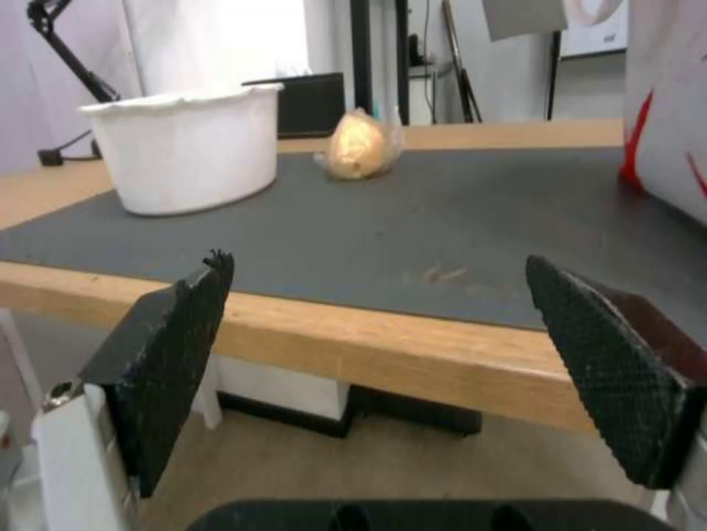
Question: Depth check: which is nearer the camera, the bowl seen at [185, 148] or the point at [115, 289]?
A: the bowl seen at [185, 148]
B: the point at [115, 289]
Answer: B

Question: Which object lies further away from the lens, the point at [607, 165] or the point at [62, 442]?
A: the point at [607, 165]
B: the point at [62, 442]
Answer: A

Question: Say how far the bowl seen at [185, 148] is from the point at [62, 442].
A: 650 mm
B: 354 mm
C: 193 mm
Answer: B

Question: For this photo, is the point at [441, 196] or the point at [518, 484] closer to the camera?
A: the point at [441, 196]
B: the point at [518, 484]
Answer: A

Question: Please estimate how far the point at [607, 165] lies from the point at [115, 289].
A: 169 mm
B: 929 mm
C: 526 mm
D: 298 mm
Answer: C

